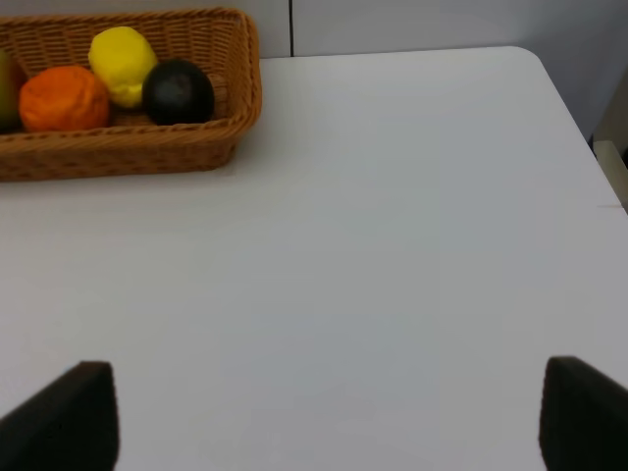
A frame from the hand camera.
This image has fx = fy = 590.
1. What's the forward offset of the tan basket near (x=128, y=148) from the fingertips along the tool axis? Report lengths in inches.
Around 14.7 inches
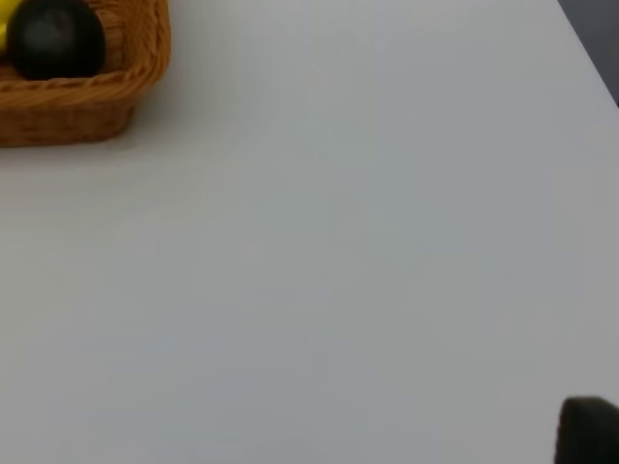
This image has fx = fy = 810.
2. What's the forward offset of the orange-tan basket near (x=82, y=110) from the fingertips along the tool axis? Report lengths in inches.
Around 15.3 inches
